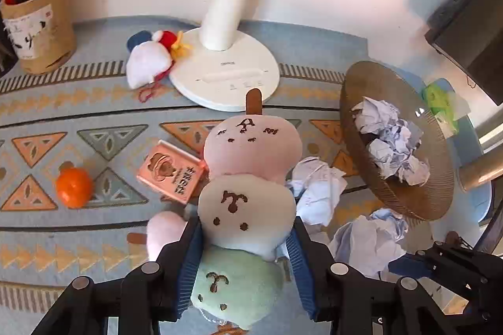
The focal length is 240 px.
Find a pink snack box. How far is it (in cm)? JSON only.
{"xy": [171, 172], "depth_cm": 22.2}
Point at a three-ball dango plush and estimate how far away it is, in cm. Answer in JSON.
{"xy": [246, 197], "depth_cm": 10.8}
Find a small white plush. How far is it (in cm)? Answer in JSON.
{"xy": [148, 64], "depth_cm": 24.7}
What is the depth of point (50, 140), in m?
0.209
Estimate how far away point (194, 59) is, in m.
0.291
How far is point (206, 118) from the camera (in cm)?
28.0
